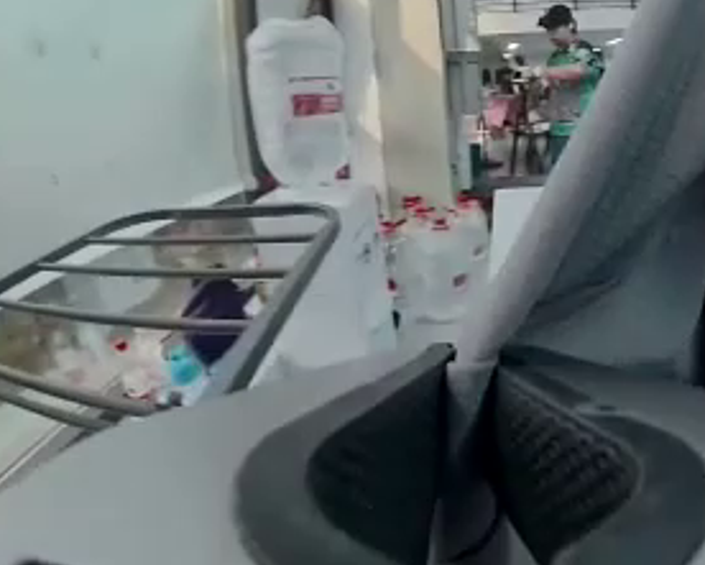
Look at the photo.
Looking at this photo, what's the depth of the point at (151, 302)? Report lengths in meters.
1.31
Say the depth of the point at (386, 95). Report lengths in meters.
2.13
From this vantage point, how far off is the point at (200, 190)? Report lengths in meters.
1.38
What is the depth value of the point at (246, 210)? Report lengths in meters.
0.71
Depth check: which is nearer the camera, the point at (440, 267) or the point at (310, 221)?
point at (310, 221)
Let me know the depth of the point at (330, 262). Report lengths in meters.
1.05
